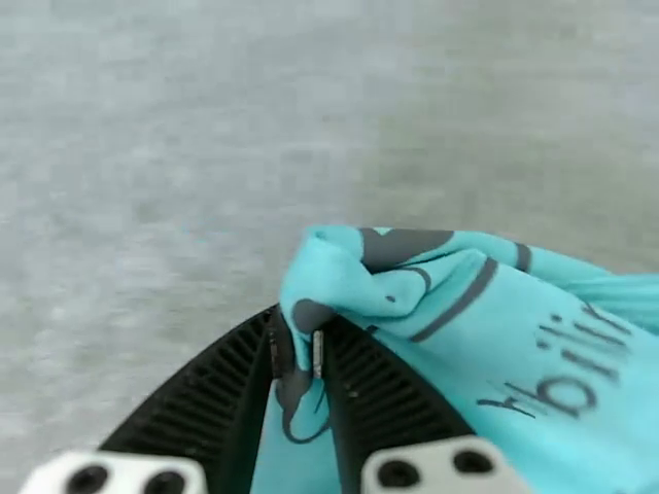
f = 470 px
- farther target (point [174, 172], point [652, 49]): point [652, 49]
- camera-to-point [174, 322] distance (mm): 220
- estimated depth of point [78, 247] (mm): 208
- point [307, 125] camera range (mm): 227
